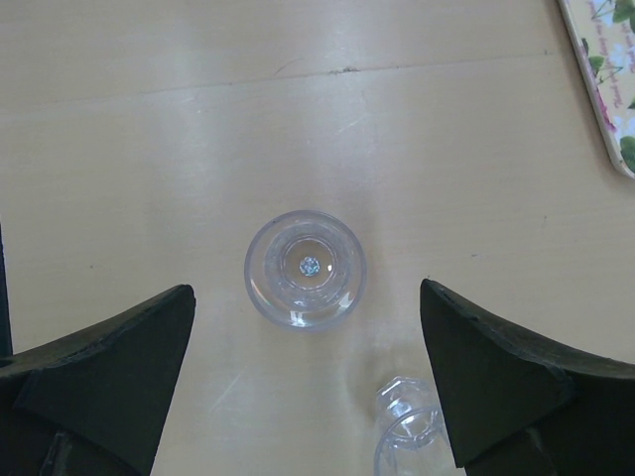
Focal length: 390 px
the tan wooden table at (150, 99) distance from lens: 27 centimeters
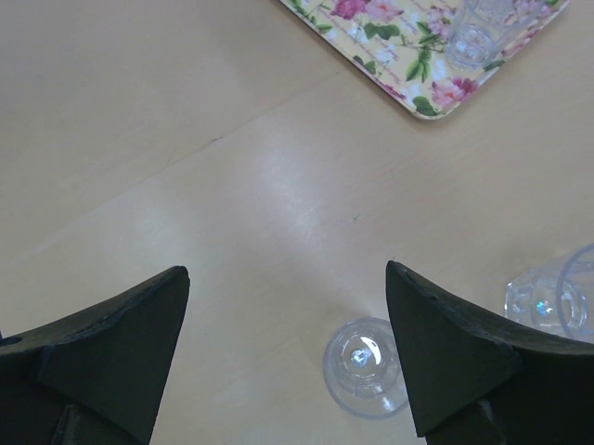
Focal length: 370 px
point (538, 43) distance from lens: 36 centimeters
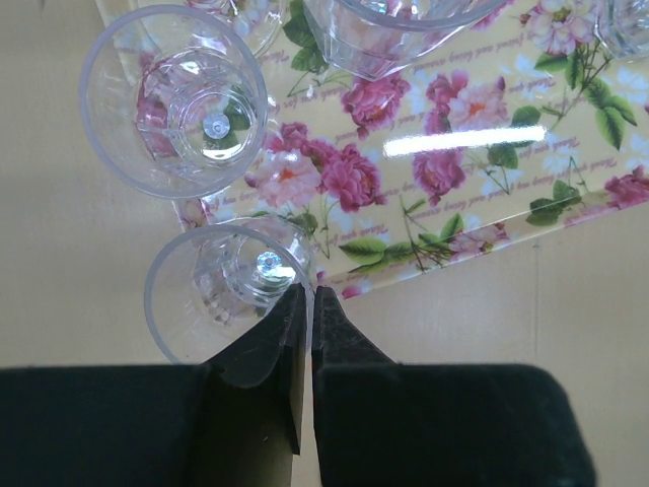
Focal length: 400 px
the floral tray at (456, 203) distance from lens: 22 centimeters
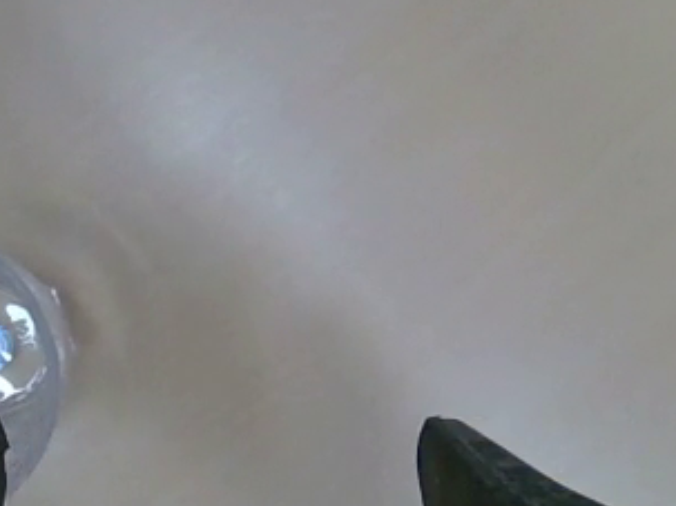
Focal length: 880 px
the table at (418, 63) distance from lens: 25 centimeters
